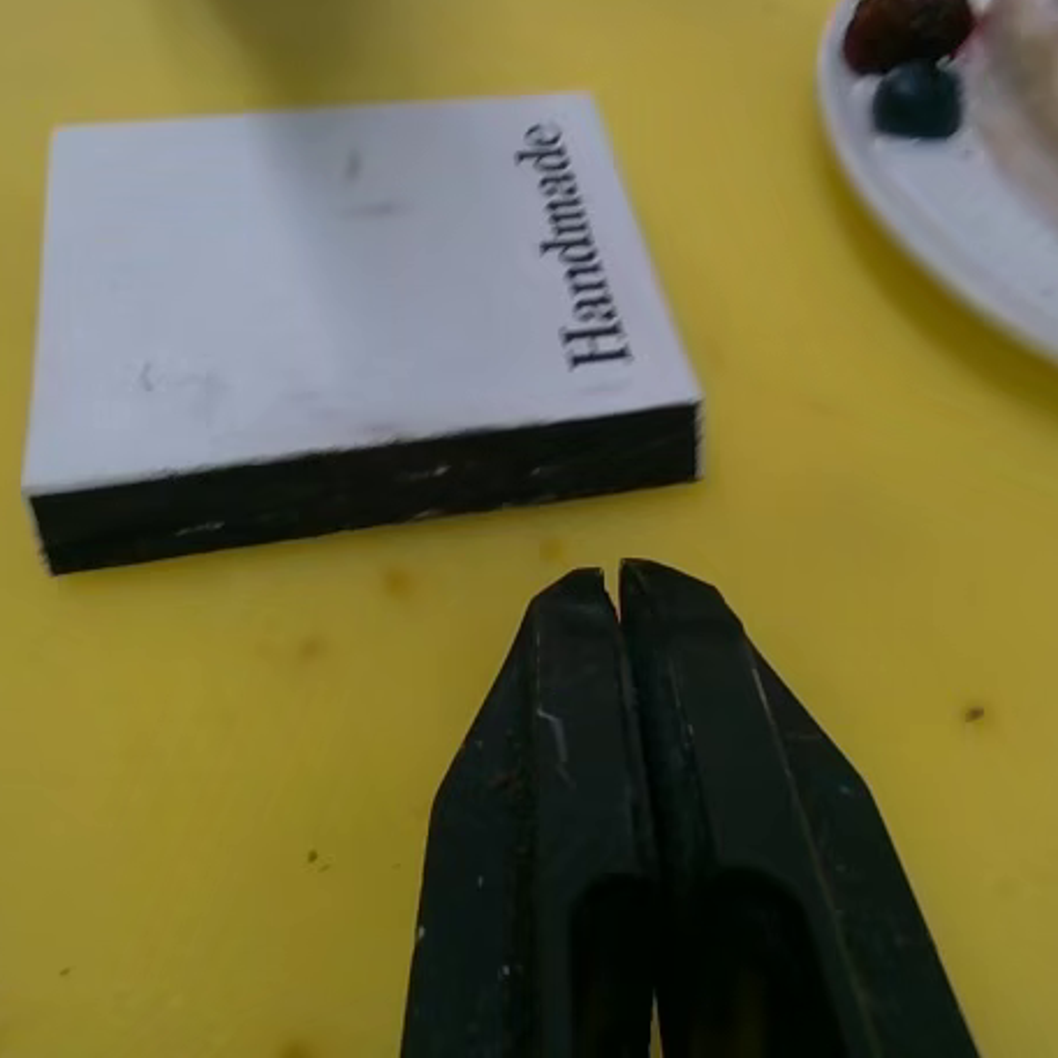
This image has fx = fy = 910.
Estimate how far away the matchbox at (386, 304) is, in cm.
12.4
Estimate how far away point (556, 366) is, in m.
0.12
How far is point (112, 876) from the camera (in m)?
0.10
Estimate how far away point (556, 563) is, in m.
0.12
